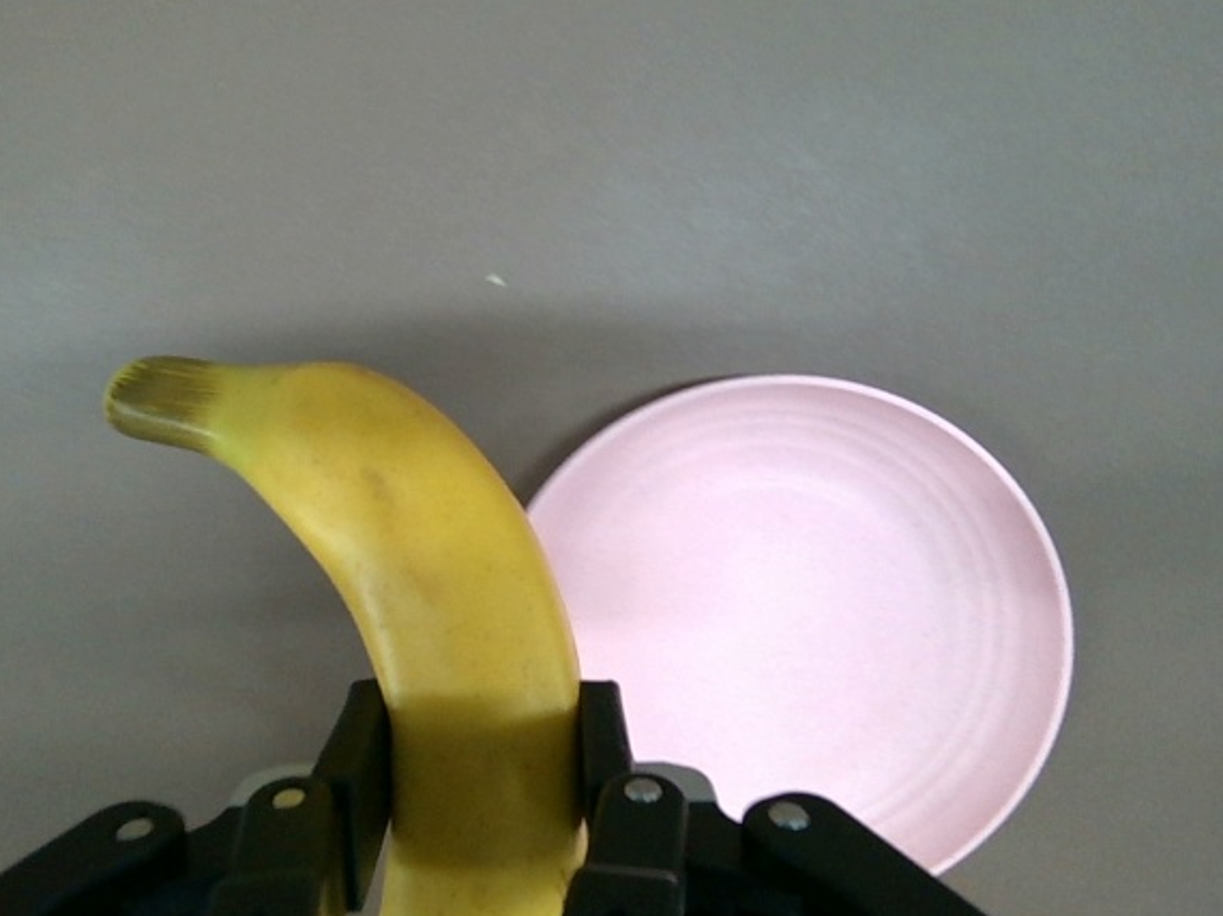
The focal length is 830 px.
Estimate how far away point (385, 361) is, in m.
0.30
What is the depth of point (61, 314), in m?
0.31
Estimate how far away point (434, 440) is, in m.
0.15
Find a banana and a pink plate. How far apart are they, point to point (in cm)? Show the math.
Banana: pixel (430, 573), depth ≈ 14.1 cm
Pink plate: pixel (818, 606), depth ≈ 29.9 cm
Offset across the image ≈ 12.5 cm
Depth offset = 29.9 - 14.1 = 15.8 cm
Total distance = sqrt(offset across the image^2 + depth offset^2) = sqrt(12.5^2 + 15.8^2) = 20.1 cm
